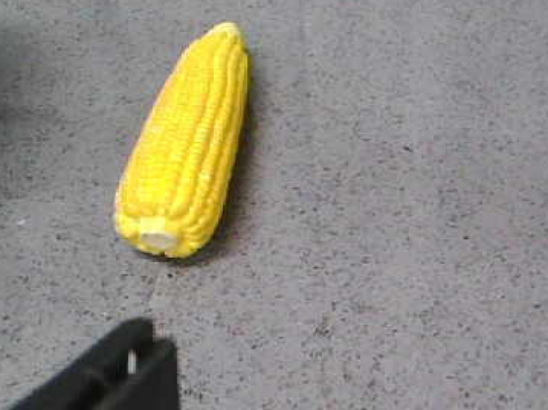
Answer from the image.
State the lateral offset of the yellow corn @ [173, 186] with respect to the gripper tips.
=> Left by 10.3 centimetres.
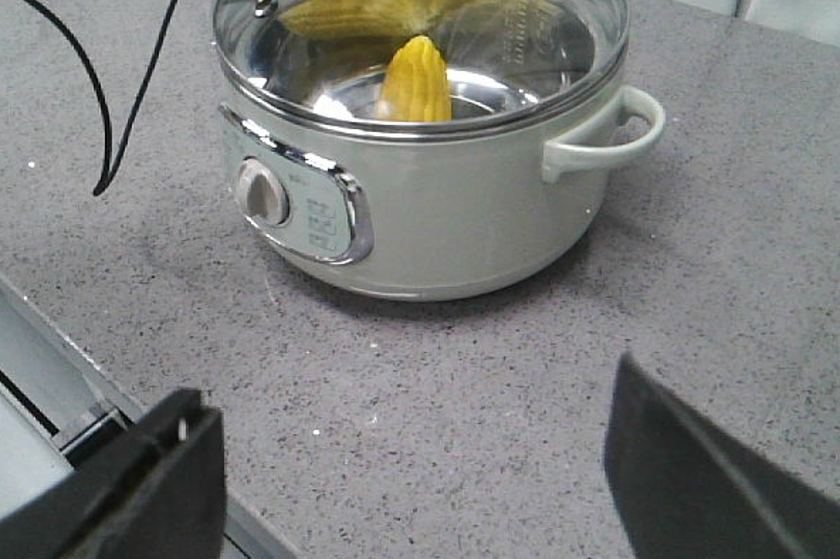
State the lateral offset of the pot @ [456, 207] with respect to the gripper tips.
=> Right by 2.5 centimetres.
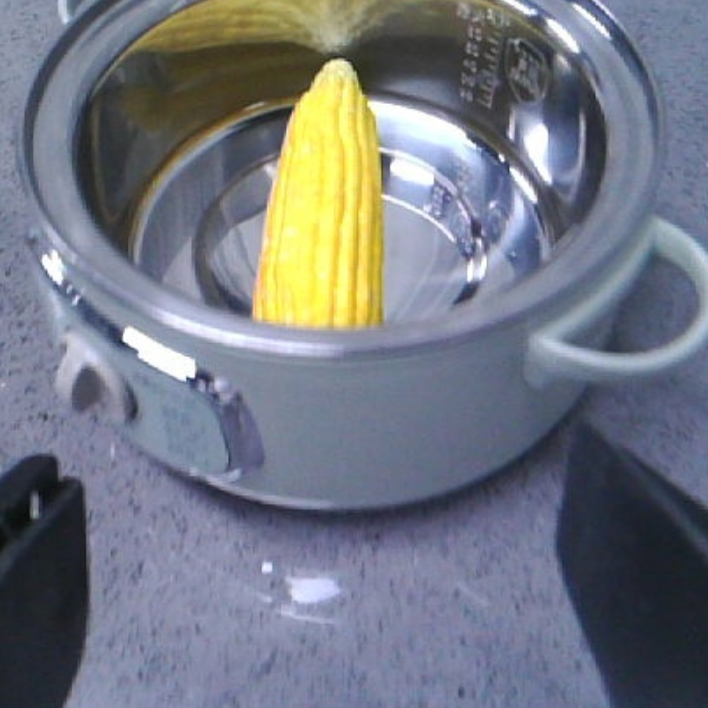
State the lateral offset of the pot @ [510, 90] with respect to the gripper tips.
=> Right by 8.8 centimetres.
